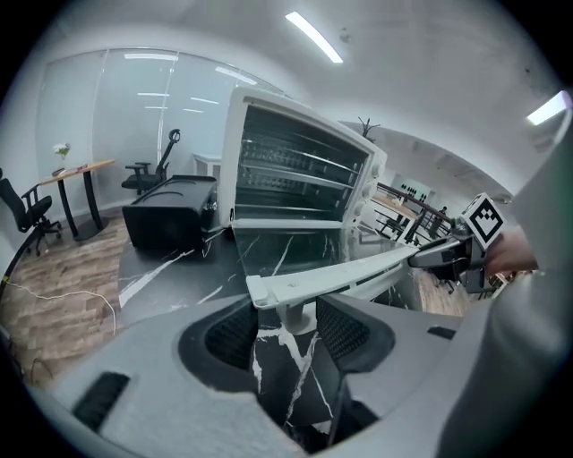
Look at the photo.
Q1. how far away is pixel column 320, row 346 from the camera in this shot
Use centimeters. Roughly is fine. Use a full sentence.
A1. Measured from the camera, pixel column 320, row 346 is 13cm away.

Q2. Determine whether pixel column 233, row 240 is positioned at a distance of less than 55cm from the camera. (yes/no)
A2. Yes.

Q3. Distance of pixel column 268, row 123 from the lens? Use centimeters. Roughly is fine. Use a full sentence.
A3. From the viewpoint of this photo, pixel column 268, row 123 is 23cm away.

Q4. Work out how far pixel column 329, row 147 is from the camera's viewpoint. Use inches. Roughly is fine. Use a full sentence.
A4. The distance between the lens and pixel column 329, row 147 is 12in.

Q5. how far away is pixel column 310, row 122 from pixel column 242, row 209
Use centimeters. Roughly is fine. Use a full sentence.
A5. From pixel column 242, row 209 to pixel column 310, row 122 it is 23cm.

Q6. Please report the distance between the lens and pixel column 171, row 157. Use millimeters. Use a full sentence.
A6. The estimated depth of pixel column 171, row 157 from the camera is 1600mm.

